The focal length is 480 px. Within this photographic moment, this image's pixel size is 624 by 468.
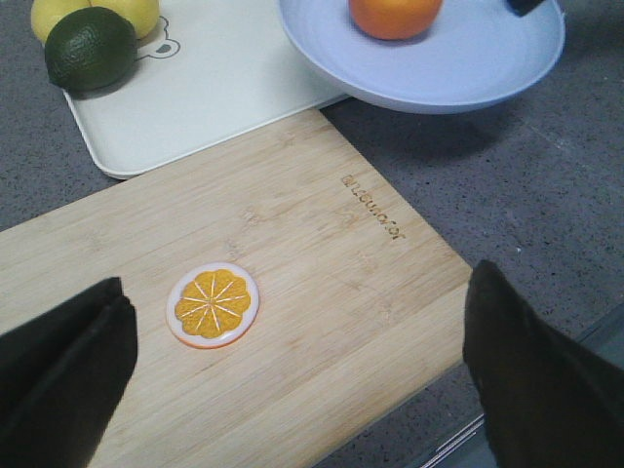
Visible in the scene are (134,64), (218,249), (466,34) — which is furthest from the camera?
(134,64)

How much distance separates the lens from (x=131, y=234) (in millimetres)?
339

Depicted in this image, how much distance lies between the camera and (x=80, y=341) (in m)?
0.08

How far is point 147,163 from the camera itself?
0.40m

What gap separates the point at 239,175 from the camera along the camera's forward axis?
375 mm

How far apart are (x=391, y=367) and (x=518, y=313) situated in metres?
0.21

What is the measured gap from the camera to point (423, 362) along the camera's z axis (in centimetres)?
28.2

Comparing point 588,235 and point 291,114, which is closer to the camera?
point 588,235

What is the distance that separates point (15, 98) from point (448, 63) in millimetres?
398

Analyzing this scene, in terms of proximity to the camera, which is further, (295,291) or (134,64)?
(134,64)

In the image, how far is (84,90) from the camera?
44.3cm

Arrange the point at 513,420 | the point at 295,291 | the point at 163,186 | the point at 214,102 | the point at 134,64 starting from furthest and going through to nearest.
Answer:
the point at 134,64
the point at 214,102
the point at 163,186
the point at 295,291
the point at 513,420

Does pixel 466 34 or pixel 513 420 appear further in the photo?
pixel 466 34

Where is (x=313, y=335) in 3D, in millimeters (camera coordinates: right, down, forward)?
(0, 75, 292)

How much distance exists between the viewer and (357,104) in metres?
0.45

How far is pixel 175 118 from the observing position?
1.434 feet

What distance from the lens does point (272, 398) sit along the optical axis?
26.9 cm

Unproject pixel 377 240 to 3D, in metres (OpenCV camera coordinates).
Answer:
(0.046, 0.020, 0.335)

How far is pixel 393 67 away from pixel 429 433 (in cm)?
26.5

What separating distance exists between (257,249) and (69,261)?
0.413ft

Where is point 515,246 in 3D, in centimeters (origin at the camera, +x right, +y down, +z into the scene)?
(14.4, 2.4, 34.3)

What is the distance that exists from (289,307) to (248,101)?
225 mm

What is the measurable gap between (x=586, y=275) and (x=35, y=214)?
15.83 inches
